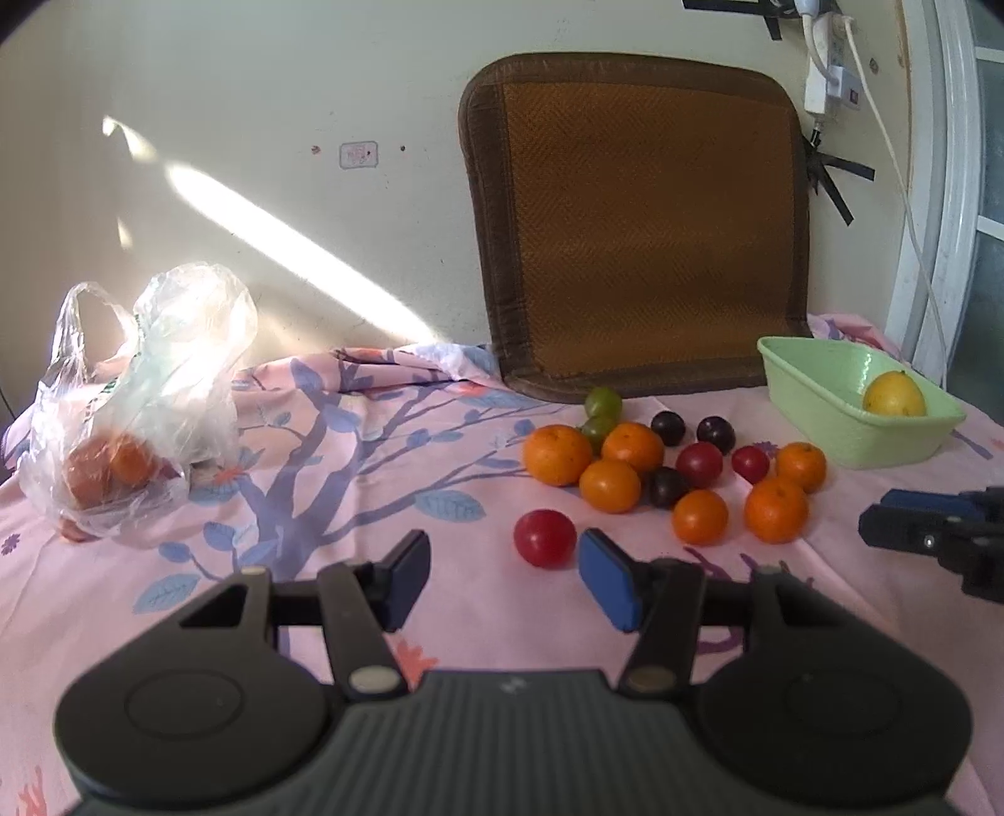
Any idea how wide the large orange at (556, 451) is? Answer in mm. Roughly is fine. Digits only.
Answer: 42
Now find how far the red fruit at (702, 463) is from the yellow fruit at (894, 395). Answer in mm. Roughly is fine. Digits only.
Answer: 206
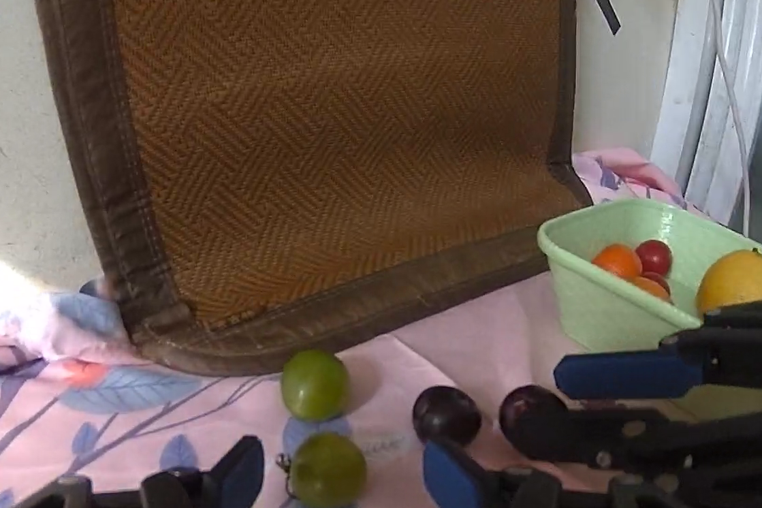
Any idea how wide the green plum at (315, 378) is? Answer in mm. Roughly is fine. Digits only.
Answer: 28
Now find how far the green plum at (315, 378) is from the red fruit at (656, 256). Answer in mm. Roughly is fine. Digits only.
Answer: 258
